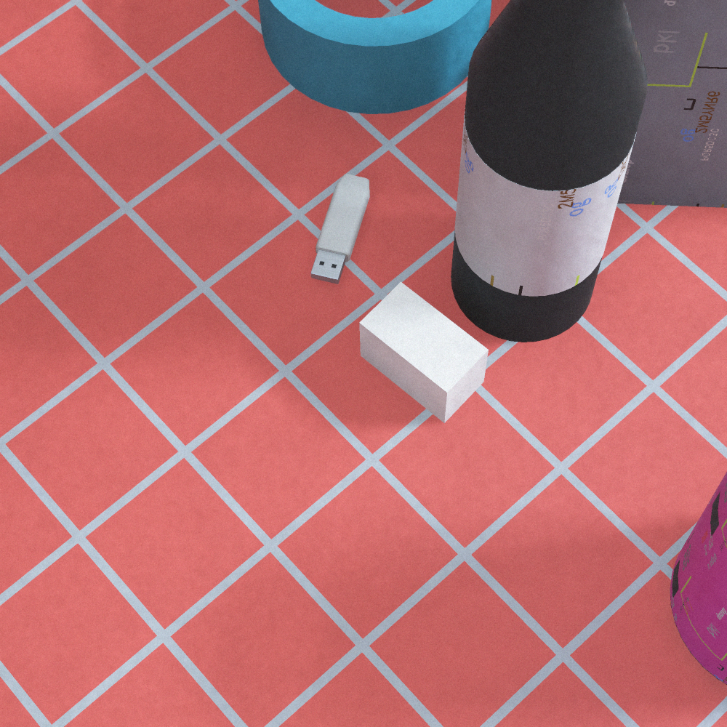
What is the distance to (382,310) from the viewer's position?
0.567 metres

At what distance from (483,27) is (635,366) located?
168mm

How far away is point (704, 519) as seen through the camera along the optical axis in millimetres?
490

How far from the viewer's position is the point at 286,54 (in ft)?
2.078

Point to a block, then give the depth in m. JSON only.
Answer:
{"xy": [422, 352], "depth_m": 0.559}

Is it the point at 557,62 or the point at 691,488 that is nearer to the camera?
the point at 557,62

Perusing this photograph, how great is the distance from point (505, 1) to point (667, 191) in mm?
129

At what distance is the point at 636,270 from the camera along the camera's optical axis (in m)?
0.607

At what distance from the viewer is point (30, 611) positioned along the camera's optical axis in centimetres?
54.6

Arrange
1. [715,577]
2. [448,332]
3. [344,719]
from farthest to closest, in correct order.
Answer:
[448,332] > [344,719] > [715,577]

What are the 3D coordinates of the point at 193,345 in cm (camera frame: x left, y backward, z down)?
(7.0, -59.5, -0.7)

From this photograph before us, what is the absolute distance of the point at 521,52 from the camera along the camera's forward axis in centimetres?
45.0

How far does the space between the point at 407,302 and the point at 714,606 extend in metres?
0.168

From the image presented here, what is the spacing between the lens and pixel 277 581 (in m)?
0.550

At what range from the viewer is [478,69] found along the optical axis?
475 millimetres

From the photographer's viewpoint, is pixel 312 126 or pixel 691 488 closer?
pixel 691 488

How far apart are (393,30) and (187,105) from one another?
0.104m

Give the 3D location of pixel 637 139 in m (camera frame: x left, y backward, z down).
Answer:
(-0.110, -0.578, -0.090)
